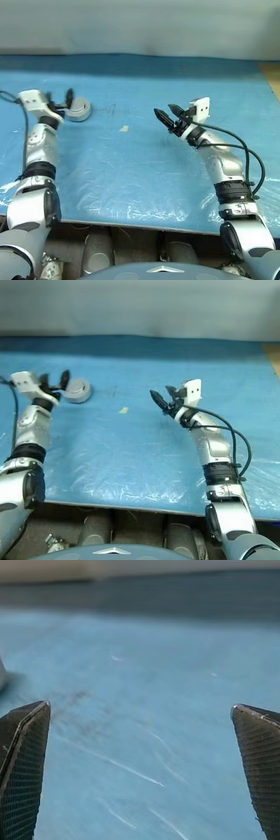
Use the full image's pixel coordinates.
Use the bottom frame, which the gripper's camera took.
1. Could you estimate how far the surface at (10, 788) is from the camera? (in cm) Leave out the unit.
6.6
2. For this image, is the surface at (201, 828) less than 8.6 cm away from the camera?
no
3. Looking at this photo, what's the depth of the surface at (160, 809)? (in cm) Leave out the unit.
20.3
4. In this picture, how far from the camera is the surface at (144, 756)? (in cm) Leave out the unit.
24.1
